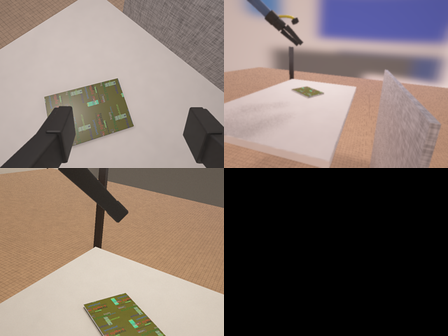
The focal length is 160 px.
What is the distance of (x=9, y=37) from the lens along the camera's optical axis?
1.338 meters

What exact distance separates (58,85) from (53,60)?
78mm

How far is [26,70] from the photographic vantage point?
1.456 ft

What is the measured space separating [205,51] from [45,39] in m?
0.602

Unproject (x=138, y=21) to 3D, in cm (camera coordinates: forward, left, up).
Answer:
(82.5, -13.5, 31.8)

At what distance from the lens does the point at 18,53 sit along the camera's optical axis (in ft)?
1.508

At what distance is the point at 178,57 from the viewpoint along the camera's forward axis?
1.603ft

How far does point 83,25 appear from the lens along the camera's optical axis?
1.669 ft

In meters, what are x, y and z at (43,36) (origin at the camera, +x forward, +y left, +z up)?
(0.484, 0.200, 0.138)

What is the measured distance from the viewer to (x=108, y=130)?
1.286 feet

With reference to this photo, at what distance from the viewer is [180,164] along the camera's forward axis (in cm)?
38.3

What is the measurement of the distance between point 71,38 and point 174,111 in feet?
1.173

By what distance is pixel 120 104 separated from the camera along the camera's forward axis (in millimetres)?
416

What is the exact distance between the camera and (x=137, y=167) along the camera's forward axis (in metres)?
0.376

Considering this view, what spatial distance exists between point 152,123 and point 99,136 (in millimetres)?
137

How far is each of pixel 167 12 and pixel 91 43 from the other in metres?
0.378

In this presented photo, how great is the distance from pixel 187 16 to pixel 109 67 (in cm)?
38.9

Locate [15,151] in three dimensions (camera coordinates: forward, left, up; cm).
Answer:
(37.4, 21.2, -14.8)
